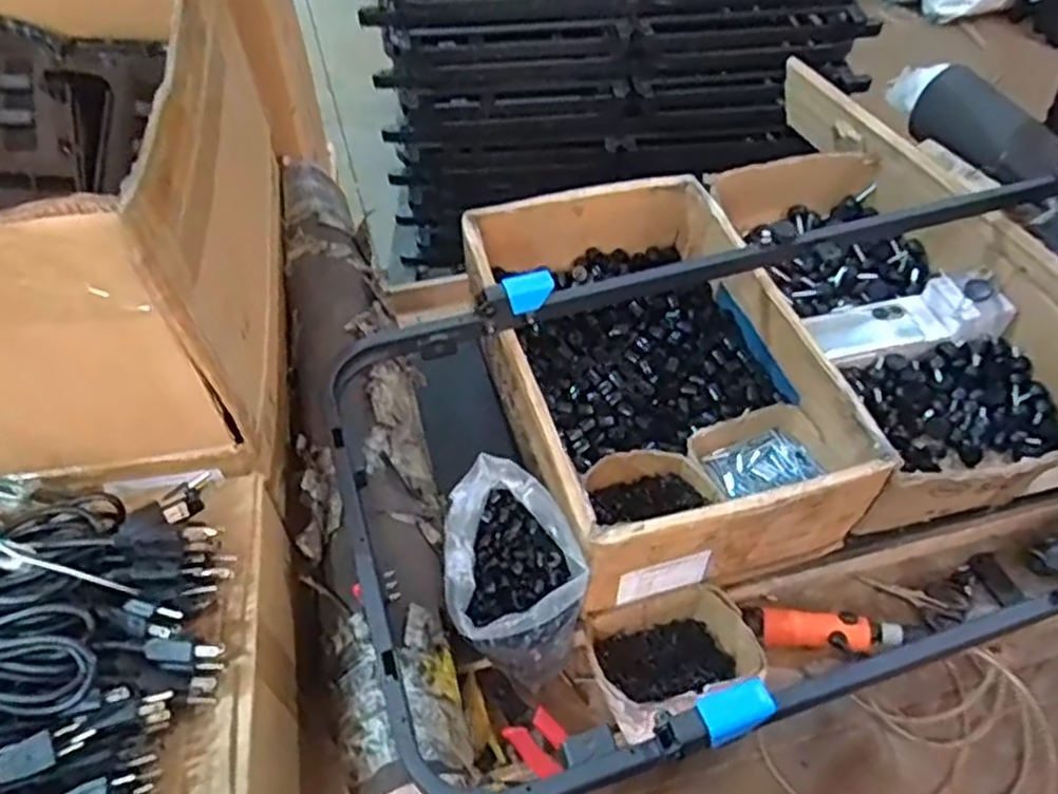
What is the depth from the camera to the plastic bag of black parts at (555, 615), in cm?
79.2
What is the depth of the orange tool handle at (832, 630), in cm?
87.0
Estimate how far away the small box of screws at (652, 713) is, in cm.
80.8
